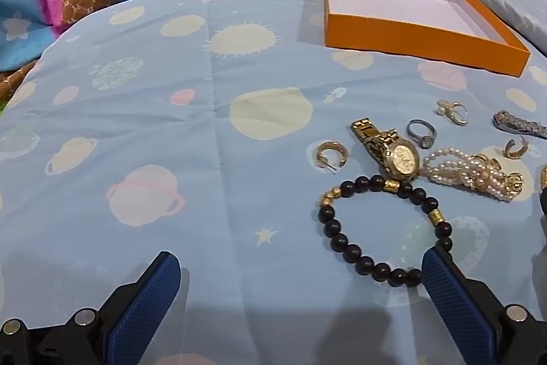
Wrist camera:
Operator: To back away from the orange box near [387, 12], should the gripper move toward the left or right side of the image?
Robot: left
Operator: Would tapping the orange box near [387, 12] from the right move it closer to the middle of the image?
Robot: yes
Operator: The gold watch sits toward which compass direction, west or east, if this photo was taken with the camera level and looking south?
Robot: west
